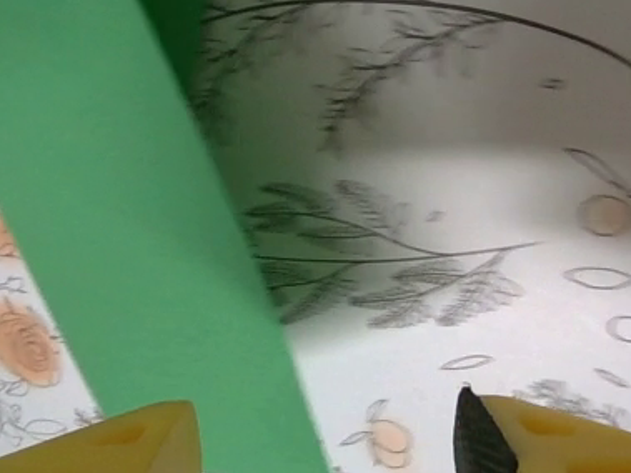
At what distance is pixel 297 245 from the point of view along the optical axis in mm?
147

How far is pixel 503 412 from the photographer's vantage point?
0.084 metres

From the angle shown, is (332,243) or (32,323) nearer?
(332,243)

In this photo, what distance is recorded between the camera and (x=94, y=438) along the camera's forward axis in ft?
0.260

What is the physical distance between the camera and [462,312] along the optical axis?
0.136 m

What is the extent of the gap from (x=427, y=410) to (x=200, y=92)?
8.7 centimetres

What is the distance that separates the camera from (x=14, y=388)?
21.8 cm

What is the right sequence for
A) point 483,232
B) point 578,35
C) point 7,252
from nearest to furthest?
1. point 578,35
2. point 483,232
3. point 7,252

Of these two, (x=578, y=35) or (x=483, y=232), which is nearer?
(x=578, y=35)

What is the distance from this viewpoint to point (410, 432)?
15.3cm

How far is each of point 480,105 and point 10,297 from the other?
15.5 centimetres

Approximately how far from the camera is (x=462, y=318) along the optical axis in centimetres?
13.6

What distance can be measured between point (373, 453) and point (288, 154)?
0.076m

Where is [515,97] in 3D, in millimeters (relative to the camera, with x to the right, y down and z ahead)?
(36, -25, 114)

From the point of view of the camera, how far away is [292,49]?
129 millimetres

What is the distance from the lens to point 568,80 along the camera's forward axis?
0.358ft

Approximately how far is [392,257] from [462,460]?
51mm

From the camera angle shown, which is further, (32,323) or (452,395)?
(32,323)

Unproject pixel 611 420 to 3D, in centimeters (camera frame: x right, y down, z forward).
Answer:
(5.9, 3.6, 13.0)

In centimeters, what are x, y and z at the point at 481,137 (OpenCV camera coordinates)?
(3.1, -1.9, 11.9)

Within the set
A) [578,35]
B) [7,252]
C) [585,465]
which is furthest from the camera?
[7,252]

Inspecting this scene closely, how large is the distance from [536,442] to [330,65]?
8.0 centimetres
